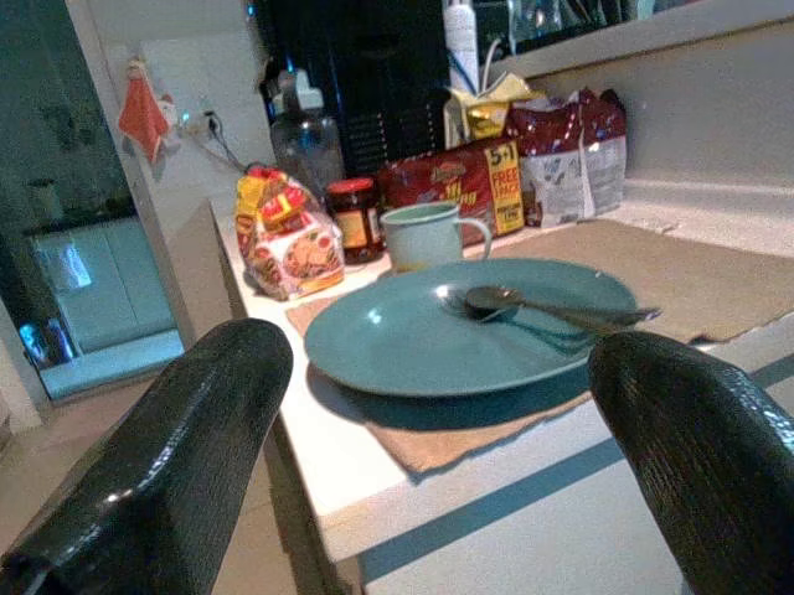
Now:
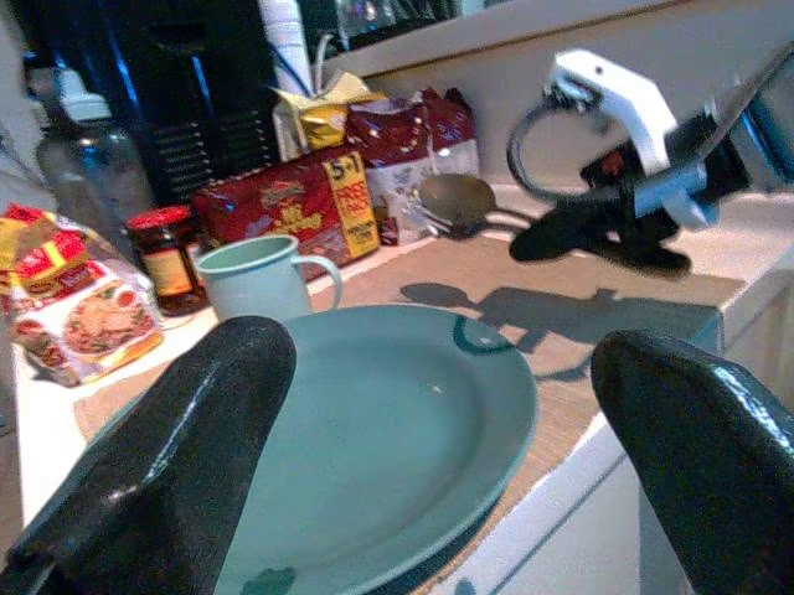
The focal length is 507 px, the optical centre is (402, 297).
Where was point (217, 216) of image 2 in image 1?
[395, 186]
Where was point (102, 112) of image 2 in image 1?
[318, 103]
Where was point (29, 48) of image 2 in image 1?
[270, 54]
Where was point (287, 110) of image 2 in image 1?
[456, 106]
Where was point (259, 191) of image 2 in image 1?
[430, 169]
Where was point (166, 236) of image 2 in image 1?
[354, 200]
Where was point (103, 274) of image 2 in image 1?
[310, 222]
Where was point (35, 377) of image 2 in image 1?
[255, 293]
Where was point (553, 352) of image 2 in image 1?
[664, 308]
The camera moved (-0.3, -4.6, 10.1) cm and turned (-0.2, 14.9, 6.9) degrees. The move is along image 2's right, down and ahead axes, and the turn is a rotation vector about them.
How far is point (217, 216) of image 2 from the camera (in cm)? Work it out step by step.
Match in image 1: (395, 186)
Lens distortion: small
With the camera's turn undone = (395, 186) rotated by (0.2, -14.9, -6.9) degrees = (246, 189)
Shift in x = 246 - 217 = 29 px
Pixels from centre = 246 - 402 = -156 px
Depth = (focal length * move right - pixels from centre * move ahead) / shift = (507 * (-0.3) - (-156) * 10.1) / 29 = (-152.1 - (-1575.6)) / 29 = 1423.5 / 29 = 49.1 cm
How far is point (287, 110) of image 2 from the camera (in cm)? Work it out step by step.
Match in image 1: (456, 106)
Lens distortion: small
With the camera's turn undone = (456, 106) rotated by (0.2, -14.9, -6.9) degrees = (300, 104)
Shift in x = 300 - 287 = 13 px
Pixels from centre = 300 - 402 = -102 px
Depth = (focal length * move right - pixels from centre * move ahead) / shift = (507 * (-0.3) - (-102) * 10.1) / 13 = (-152.1 - (-1030.2)) / 13 = 878.1 / 13 = 67.5 cm
